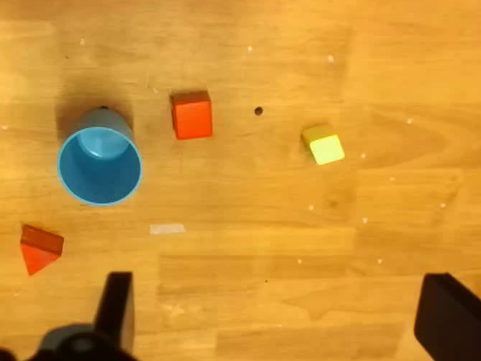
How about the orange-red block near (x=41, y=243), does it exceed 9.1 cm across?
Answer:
no
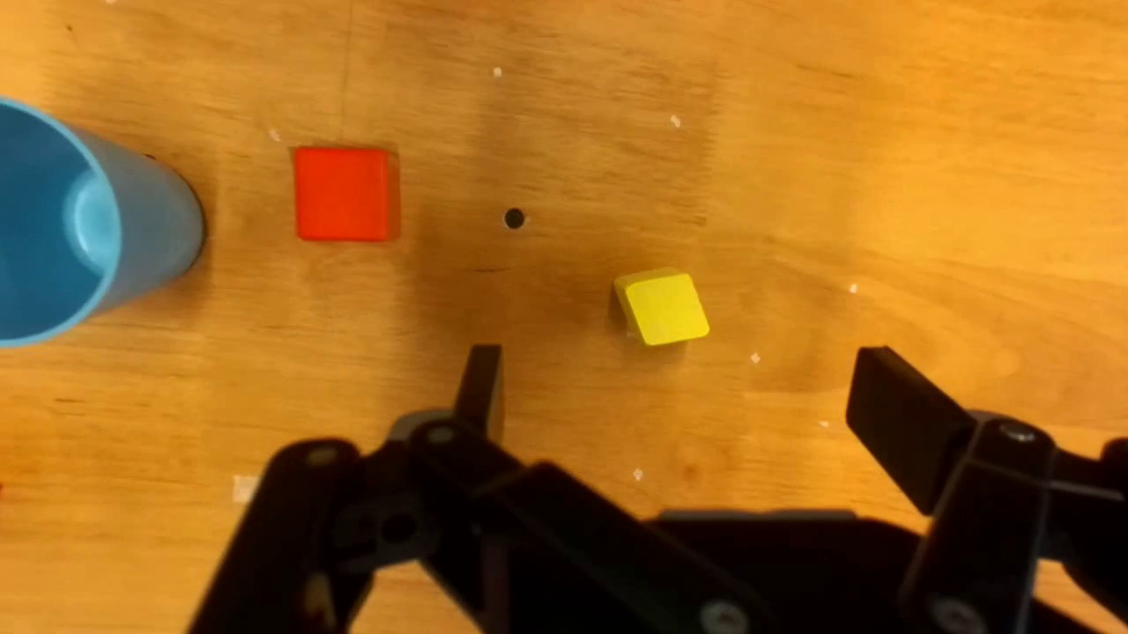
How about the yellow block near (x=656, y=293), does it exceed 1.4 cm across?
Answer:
yes
